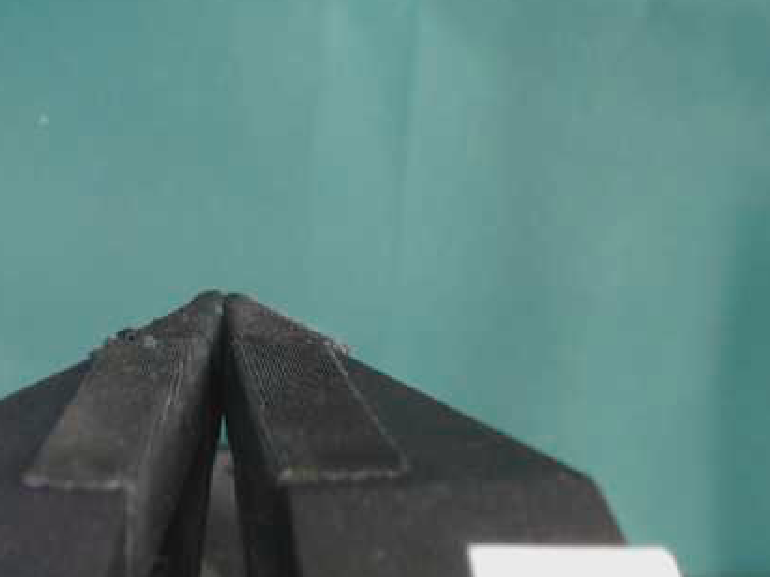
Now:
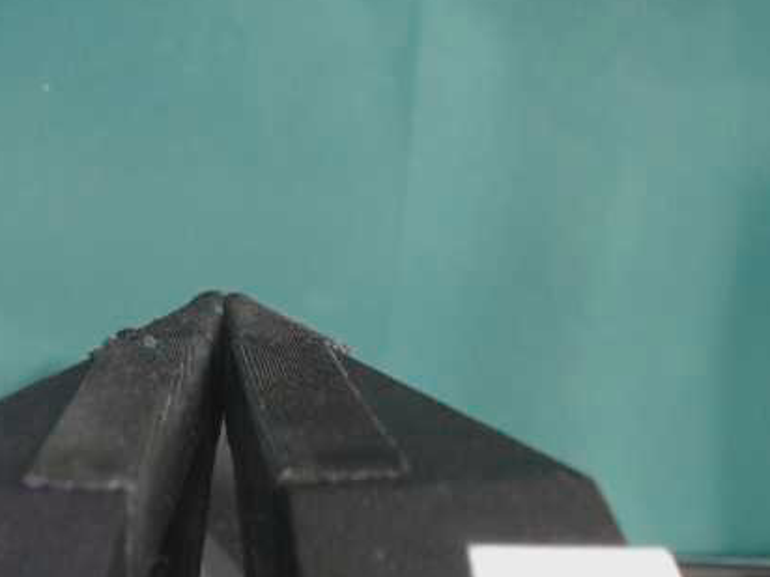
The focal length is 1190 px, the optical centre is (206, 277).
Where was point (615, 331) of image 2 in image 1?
[613, 357]
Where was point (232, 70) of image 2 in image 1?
[229, 99]
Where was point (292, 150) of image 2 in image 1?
[289, 178]
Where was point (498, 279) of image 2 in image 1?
[495, 305]
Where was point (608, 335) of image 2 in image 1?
[606, 361]
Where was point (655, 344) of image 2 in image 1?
[652, 370]
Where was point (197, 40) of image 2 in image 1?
[193, 69]
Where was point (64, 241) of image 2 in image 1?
[62, 270]
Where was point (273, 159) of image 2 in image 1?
[270, 188]
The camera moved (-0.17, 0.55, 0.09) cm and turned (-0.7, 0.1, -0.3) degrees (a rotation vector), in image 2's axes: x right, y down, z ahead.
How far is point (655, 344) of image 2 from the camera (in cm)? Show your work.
Same point in image 1: (652, 370)
Lens distortion: small
With the camera's turn undone = (652, 370) rotated by (0.7, -0.1, 0.3) degrees = (649, 358)
Disparity in y = 358 − 344 = 14 px
Pixels from centre = 358 − 277 = 81 px
Depth = (focal length × move down − pixels from centre × move ahead) / disparity = (1190 × 0.55 − 81 × 0.09) / 14 = (654.5 − 7.29) / 14 = 647.21 / 14 = 46.2 cm
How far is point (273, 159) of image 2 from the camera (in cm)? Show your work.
Same point in image 1: (270, 188)
Lens distortion: small
With the camera's turn undone = (270, 188) rotated by (0.7, -0.1, 0.3) degrees = (268, 174)
Disparity in y = 174 − 159 = 15 px
Pixels from centre = 174 − 277 = -103 px
Depth = (focal length × move down − pixels from centre × move ahead) / disparity = (1190 × 0.55 − (-103) × 0.09) / 15 = (654.5 − (-9.27)) / 15 = 663.77 / 15 = 44.3 cm
